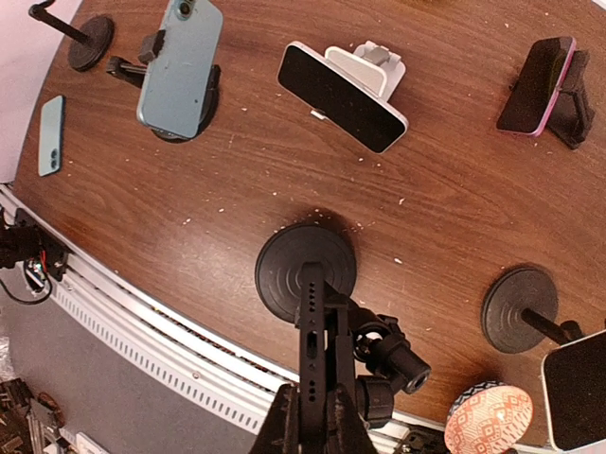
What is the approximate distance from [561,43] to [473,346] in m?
0.39

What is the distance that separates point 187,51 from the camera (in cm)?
25.2

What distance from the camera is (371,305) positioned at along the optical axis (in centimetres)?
36.8

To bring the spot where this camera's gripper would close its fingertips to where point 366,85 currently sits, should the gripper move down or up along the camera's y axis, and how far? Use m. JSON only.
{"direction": "up", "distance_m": 0.188}

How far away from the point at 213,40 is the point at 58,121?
1.284 feet

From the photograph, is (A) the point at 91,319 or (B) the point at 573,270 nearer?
(B) the point at 573,270

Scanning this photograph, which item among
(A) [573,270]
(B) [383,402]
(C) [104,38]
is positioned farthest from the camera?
(C) [104,38]

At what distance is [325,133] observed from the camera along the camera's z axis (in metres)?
0.37

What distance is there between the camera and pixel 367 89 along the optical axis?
0.29 meters

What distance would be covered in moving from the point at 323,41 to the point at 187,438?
624mm

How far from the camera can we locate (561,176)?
0.32 metres

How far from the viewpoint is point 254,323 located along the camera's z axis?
0.39 m

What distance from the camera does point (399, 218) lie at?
1.180 feet

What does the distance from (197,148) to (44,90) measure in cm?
42.6

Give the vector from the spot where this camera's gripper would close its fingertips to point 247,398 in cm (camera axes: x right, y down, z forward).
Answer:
(-8.5, 18.8, 30.5)

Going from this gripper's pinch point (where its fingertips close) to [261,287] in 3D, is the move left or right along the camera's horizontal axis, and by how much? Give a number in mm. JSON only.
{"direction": "left", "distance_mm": 51}

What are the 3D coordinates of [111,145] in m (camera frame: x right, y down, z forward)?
(-0.304, -0.123, 0.424)

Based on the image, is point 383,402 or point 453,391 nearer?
point 383,402

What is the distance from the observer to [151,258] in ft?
1.36

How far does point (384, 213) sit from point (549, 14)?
405mm

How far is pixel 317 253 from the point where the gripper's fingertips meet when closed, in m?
0.24

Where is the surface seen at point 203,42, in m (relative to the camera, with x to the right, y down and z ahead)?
(-0.102, -0.177, 0.267)

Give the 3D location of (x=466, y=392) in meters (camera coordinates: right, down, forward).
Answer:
(0.191, 0.202, 0.318)

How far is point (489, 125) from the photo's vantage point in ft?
1.10

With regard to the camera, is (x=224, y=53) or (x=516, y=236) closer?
(x=516, y=236)

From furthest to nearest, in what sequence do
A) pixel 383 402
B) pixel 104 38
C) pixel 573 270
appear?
1. pixel 104 38
2. pixel 573 270
3. pixel 383 402

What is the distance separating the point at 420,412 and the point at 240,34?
0.57 m
